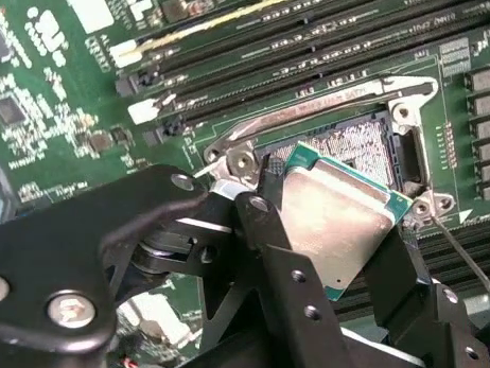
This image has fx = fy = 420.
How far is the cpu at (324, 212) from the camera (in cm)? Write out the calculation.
Real span ≈ 4.2 cm
Edge pixels: (283, 179), (373, 251)
Apparent span = sqrt((373 - 283)^2 + (251 - 179)^2) = 115 px
Depth = focal length * real span / apparent span = 420 * 4.2 / 115 = 15.3 cm
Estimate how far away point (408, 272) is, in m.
0.14
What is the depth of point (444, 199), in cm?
20.0
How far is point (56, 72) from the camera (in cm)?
16.6
